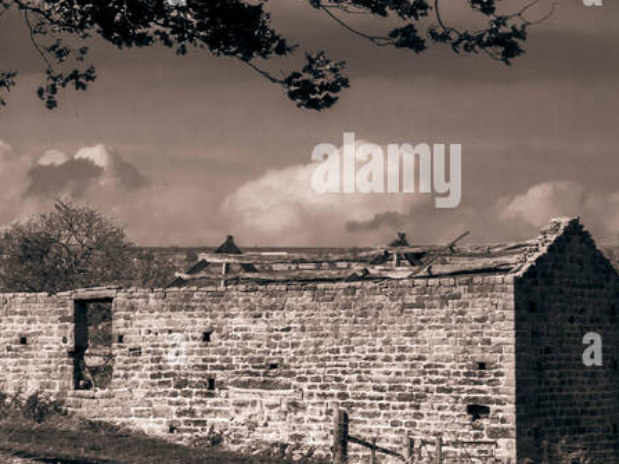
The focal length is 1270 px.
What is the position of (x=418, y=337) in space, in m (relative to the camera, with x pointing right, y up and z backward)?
(2.12, -2.04, -24.53)

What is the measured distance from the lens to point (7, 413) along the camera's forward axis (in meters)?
29.4

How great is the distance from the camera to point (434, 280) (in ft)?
80.4

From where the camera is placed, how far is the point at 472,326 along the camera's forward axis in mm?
23851

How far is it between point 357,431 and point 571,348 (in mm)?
4513

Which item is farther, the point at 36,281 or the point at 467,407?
the point at 36,281

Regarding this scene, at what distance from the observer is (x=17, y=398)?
31.2 metres

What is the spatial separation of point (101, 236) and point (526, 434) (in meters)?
46.0

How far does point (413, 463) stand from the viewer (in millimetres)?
24237

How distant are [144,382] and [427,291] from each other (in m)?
7.63

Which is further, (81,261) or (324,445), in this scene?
(81,261)

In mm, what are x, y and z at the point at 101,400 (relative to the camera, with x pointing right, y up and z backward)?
(-4750, -3886, -29580)

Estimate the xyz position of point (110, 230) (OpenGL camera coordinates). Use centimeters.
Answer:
(-1036, 6, -6719)

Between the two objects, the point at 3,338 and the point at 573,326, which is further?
the point at 3,338

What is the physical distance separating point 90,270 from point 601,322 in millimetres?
43193

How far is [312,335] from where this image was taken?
85.5 ft

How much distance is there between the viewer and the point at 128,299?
29.5 meters

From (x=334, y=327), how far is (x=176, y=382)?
443 centimetres

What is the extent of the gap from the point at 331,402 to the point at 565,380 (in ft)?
15.5

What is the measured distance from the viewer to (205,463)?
67.8ft

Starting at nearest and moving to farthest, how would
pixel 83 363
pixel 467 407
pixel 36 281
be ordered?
pixel 467 407 < pixel 83 363 < pixel 36 281

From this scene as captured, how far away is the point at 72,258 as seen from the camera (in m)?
65.6

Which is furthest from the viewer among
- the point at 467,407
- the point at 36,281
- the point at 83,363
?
the point at 36,281
